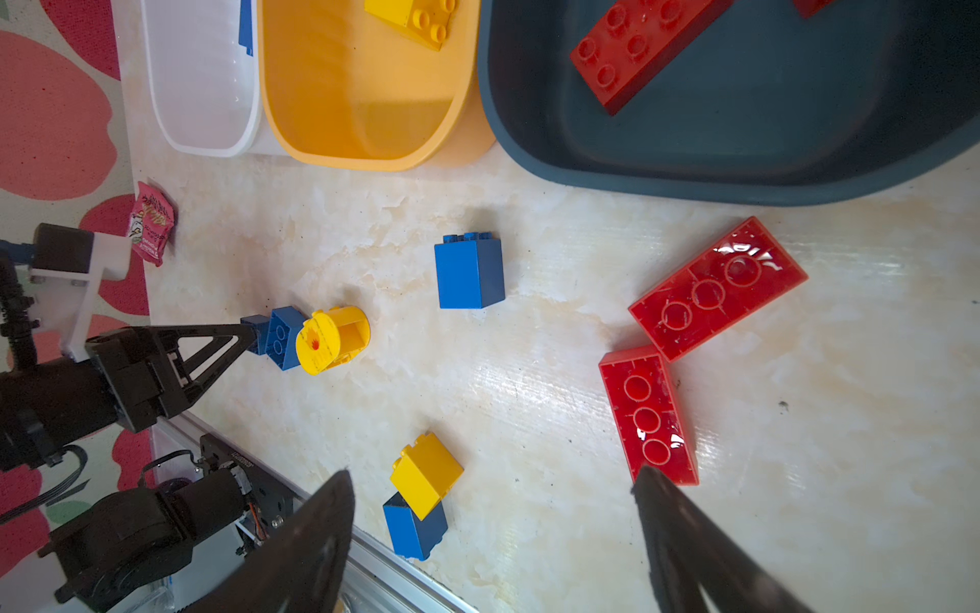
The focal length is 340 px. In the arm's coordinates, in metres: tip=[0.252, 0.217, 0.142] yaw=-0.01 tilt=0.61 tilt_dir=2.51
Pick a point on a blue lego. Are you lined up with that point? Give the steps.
Blue lego: at (467, 254)
Where the gripper would land if lowered vertically: (597, 356)
Offset right in the image: about -0.070 m
Offset up in the image: about 0.058 m
Image right, in the arm's axes = (cos(yaw), sin(yaw)) = (cos(-0.01), sin(-0.01)) = (1.000, -0.010)
Image up, in the arm's axes = (-sin(yaw), cos(yaw)) = (0.010, 1.000)
Move = offset right * image right + offset up * image up = -0.070 * (1.000, -0.010) + 0.058 * (0.010, 1.000) = (-0.069, 0.059) m
Target = tip + move = (0.252, 0.217) + (-0.069, 0.059) = (0.183, 0.276) m
Length of the move = sqrt((-0.069)^2 + 0.059^2) = 0.091 m
Lined up (within 0.02 m)? 0.091 >= 0.02, so no
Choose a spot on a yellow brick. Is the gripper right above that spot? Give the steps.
Yellow brick: at (426, 469)
Where the gripper would land if lowered vertically: (597, 356)
Offset right in the image: about -0.115 m
Offset up in the image: about -0.090 m
Image right, in the arm's axes = (cos(yaw), sin(yaw)) = (cos(-0.01), sin(-0.01)) = (1.000, -0.010)
Image up, in the arm's axes = (-sin(yaw), cos(yaw)) = (0.010, 1.000)
Move = offset right * image right + offset up * image up = -0.115 * (1.000, -0.010) + (-0.090) * (0.010, 1.000) = (-0.116, -0.089) m
Target = tip + move = (0.252, 0.217) + (-0.116, -0.089) = (0.136, 0.128) m
Length of the move = sqrt((-0.116)^2 + (-0.089)^2) = 0.146 m
Lined up (within 0.02 m)? 0.146 >= 0.02, so no
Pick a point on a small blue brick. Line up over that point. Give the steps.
Small blue brick: at (287, 320)
Where the gripper would land if lowered vertically: (597, 356)
Offset right in the image: about -0.281 m
Offset up in the image: about -0.002 m
Image right, in the arm's axes = (cos(yaw), sin(yaw)) = (cos(-0.01), sin(-0.01)) = (1.000, -0.010)
Image up, in the arm's axes = (-sin(yaw), cos(yaw)) = (0.010, 1.000)
Move = offset right * image right + offset up * image up = -0.281 * (1.000, -0.010) + (-0.002) * (0.010, 1.000) = (-0.281, 0.001) m
Target = tip + move = (0.252, 0.217) + (-0.281, 0.001) = (-0.029, 0.218) m
Length of the move = sqrt((-0.281)^2 + 0.001^2) = 0.281 m
Lined up before moving (within 0.02 m)? 0.281 >= 0.02, so no
